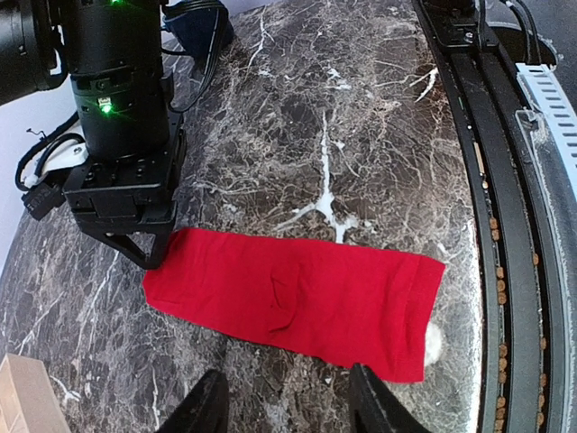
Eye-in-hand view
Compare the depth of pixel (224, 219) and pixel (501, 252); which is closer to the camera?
Pixel (501, 252).

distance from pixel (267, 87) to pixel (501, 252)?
0.287 m.

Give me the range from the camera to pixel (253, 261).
0.229 m.

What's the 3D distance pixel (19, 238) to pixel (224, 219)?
0.466 m.

